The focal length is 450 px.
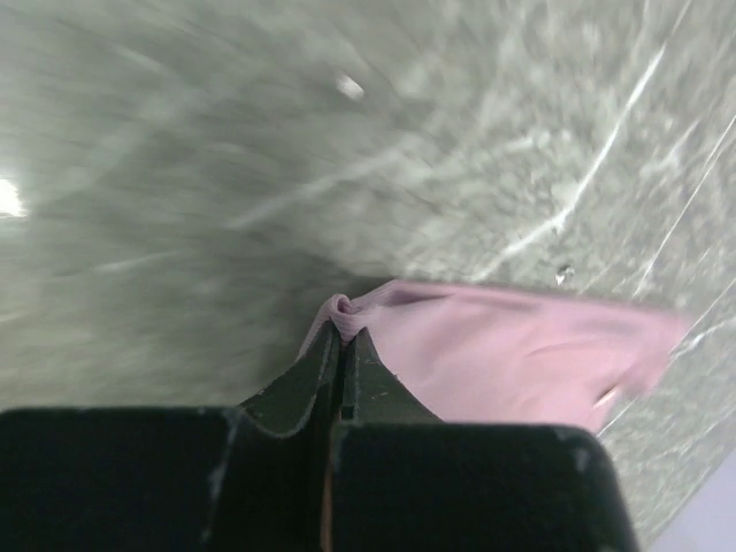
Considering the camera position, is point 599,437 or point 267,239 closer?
point 267,239

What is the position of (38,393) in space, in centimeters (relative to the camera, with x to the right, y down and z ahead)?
(-11.8, 4.1, 16.0)

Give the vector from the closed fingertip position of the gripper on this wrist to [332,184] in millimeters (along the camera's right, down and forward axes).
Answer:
(-7, -54, 26)

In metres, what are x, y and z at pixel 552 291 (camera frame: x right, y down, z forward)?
(0.113, 0.008, 0.272)

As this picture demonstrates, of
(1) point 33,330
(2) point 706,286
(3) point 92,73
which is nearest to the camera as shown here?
(3) point 92,73

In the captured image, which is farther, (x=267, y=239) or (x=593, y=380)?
(x=593, y=380)

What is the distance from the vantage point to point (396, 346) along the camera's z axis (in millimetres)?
225

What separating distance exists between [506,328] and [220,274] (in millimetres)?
165

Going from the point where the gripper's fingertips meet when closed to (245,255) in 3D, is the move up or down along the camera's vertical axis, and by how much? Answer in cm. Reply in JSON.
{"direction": "up", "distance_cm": 2.7}

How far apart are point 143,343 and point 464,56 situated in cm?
16.7

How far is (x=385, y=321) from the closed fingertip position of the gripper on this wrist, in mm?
67

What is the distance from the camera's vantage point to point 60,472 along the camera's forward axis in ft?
0.102

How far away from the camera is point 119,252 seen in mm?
151

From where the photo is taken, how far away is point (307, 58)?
151 mm

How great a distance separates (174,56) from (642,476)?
602 mm

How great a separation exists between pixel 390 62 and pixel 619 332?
26.3cm

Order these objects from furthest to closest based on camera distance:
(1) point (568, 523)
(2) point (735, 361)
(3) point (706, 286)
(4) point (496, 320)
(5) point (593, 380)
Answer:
(2) point (735, 361)
(3) point (706, 286)
(5) point (593, 380)
(4) point (496, 320)
(1) point (568, 523)

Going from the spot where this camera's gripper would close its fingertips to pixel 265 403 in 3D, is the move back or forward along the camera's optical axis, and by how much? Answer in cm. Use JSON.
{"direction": "back", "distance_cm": 6.8}

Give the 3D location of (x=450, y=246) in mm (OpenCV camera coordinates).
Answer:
(40, -16, 218)

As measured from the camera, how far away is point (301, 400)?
3.28 inches

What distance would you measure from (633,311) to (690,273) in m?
0.066

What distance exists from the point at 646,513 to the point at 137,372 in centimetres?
66.8

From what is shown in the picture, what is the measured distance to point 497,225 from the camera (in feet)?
0.743

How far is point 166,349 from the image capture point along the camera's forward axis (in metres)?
0.175

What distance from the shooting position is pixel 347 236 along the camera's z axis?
190 millimetres

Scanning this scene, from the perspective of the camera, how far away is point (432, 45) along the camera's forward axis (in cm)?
16.9

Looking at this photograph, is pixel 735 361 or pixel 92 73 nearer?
pixel 92 73
